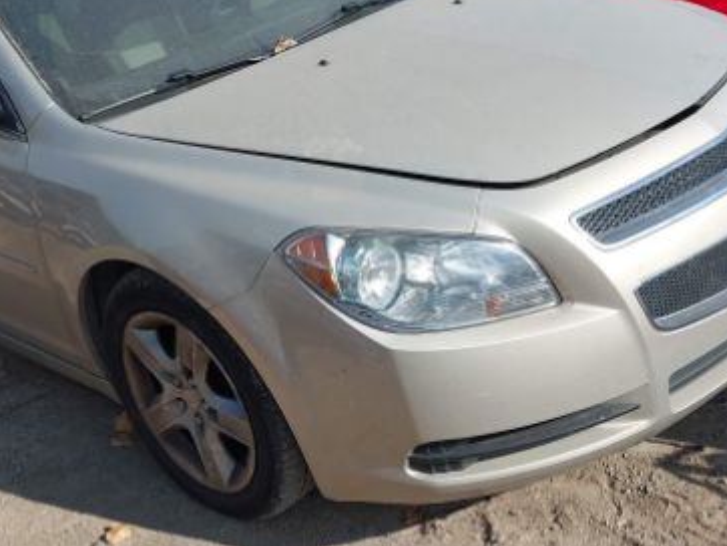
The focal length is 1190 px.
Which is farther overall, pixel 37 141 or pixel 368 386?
pixel 37 141

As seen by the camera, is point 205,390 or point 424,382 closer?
point 424,382

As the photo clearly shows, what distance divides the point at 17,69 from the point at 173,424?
1.16m

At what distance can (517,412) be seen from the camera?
2757mm

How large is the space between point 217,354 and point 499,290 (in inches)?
30.5

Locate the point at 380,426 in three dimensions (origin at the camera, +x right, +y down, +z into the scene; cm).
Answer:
(4, 36, 281)

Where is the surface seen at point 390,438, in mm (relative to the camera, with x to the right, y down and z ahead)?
(62, 387, 2820)

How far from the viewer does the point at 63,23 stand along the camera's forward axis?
3615 millimetres

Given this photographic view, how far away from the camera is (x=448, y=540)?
3.19 m

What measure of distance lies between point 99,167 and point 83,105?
0.99 feet

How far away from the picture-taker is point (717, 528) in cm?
305

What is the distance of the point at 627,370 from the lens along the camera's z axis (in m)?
2.78

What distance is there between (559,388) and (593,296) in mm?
225

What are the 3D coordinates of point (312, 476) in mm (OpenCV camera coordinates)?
(-134, 529, 3121)

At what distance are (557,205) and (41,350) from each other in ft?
6.27

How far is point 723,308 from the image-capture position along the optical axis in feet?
9.62

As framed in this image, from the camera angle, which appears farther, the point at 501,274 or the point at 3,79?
the point at 3,79

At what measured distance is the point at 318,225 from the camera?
9.09 ft

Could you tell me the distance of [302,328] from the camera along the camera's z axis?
278 centimetres

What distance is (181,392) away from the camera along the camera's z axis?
10.9ft

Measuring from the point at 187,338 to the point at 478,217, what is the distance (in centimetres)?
90
